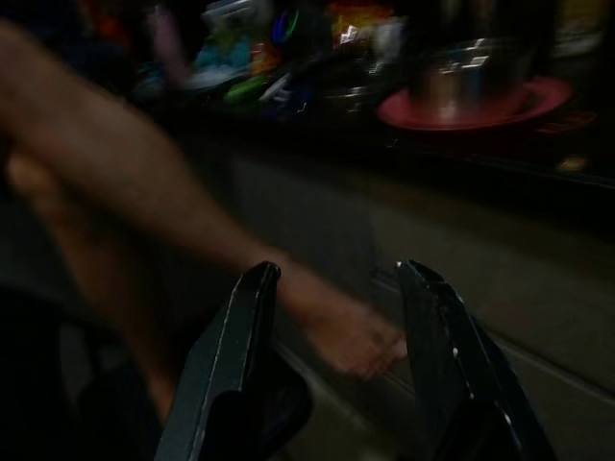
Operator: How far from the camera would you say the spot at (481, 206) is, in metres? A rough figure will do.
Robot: 0.43
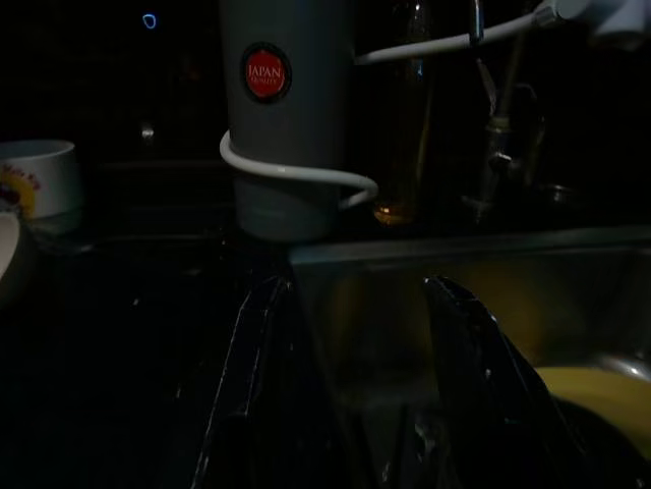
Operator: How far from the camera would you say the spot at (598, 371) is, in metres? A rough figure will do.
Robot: 0.53
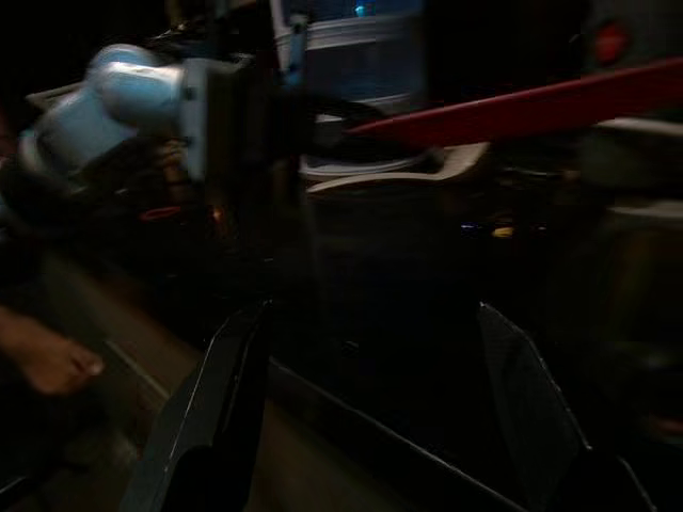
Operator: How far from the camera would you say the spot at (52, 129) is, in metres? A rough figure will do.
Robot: 0.27
